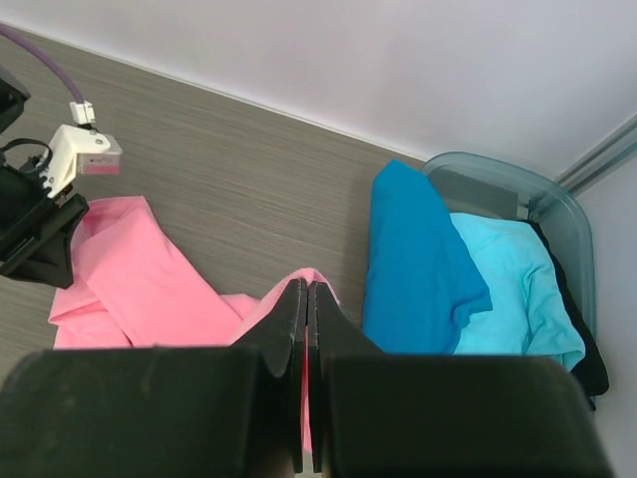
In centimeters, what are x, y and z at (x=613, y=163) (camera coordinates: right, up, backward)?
(39.3, 10.1, -53.8)

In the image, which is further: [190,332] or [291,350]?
[190,332]

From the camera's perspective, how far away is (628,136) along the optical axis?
0.505m

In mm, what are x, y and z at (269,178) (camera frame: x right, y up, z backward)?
(-72, 87, -592)

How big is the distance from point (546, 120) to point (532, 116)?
0.73 inches

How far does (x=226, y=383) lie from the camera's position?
34 mm

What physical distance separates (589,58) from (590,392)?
36.8 centimetres

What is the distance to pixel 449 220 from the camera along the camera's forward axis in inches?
18.73

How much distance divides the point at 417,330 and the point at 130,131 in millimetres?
486

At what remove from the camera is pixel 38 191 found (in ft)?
1.192

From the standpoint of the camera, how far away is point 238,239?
1.795ft

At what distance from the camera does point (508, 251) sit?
53.2 cm

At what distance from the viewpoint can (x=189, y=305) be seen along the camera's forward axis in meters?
0.477

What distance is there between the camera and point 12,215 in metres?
0.355

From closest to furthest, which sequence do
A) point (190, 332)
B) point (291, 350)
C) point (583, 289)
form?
point (291, 350) → point (190, 332) → point (583, 289)

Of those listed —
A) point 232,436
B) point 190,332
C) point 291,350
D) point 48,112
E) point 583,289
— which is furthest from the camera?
point 48,112

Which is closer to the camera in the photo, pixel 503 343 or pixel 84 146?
pixel 84 146

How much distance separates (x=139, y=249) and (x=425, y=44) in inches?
17.00

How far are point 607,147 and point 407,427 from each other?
0.642 meters

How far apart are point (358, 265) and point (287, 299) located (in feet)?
1.453

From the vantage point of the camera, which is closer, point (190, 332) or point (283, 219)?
point (190, 332)

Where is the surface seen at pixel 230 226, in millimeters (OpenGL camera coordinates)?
(-119, 17, -553)

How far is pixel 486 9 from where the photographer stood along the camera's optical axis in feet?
1.439
